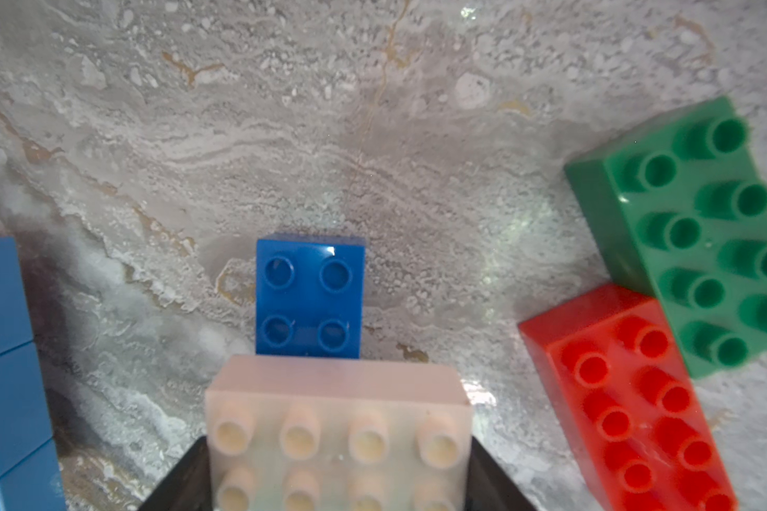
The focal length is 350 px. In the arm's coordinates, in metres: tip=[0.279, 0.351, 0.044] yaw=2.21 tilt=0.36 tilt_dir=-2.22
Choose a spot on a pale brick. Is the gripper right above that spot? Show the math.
Pale brick: pixel (338, 427)
Where the gripper would land: (334, 457)
Offset right in the picture ≈ 0.002 m
Offset up in the picture ≈ 0.014 m
Picture right, in the arm's axes = (cos(yaw), sin(yaw)) = (cos(2.21), sin(2.21)) = (-0.597, 0.803)
Picture up, in the arm's axes = (-sin(yaw), cos(yaw)) = (-0.803, -0.597)
Move = offset right × picture right + offset up × picture up = 0.002 × (-0.597, 0.803) + 0.014 × (-0.803, -0.597) = (-0.012, -0.007) m
New position = tip + move = (0.279, 0.351) + (-0.012, -0.007) = (0.267, 0.344) m
Length of the move = √((-0.012)² + (-0.007)²) = 0.014 m
Lined up (within 0.02 m)? 0.014 < 0.02, so yes
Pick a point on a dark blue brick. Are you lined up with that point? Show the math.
Dark blue brick: pixel (308, 297)
Where the gripper would land: (334, 457)
Offset right in the picture ≈ -0.009 m
Offset up in the picture ≈ 0.038 m
Picture right, in the arm's axes = (cos(yaw), sin(yaw)) = (cos(2.21), sin(2.21)) = (-0.597, 0.803)
Picture up, in the arm's axes = (-sin(yaw), cos(yaw)) = (-0.803, -0.597)
Move = offset right × picture right + offset up × picture up = -0.009 × (-0.597, 0.803) + 0.038 × (-0.803, -0.597) = (-0.025, -0.030) m
New position = tip + move = (0.279, 0.351) + (-0.025, -0.030) = (0.254, 0.321) m
Length of the move = √((-0.025)² + (-0.030)²) = 0.039 m
Lined up (within 0.02 m)? 0.039 ≥ 0.02, so no
